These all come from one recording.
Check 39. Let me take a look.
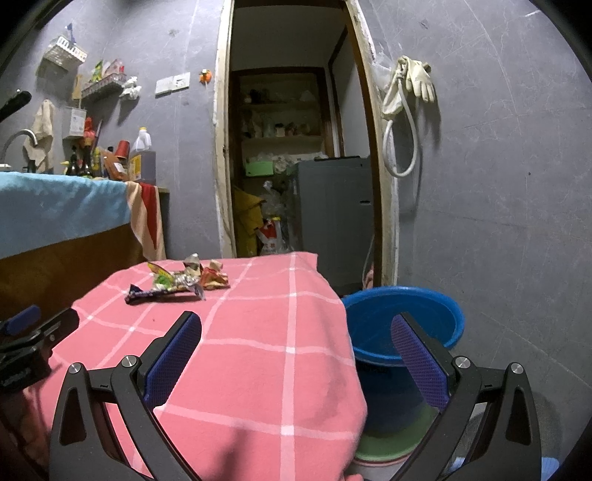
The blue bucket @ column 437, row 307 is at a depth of 0.41 m.
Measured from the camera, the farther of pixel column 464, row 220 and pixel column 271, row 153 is pixel column 271, row 153.
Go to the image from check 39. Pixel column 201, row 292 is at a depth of 0.33 m.
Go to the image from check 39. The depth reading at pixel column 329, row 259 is 1.33 m.
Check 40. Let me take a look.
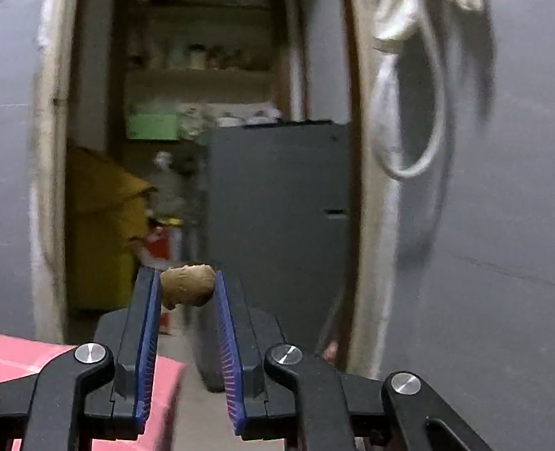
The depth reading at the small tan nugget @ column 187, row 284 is 0.12 m.
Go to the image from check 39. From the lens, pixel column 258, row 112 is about 1.96 m away.
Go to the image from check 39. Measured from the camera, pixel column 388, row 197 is 0.94 m away.
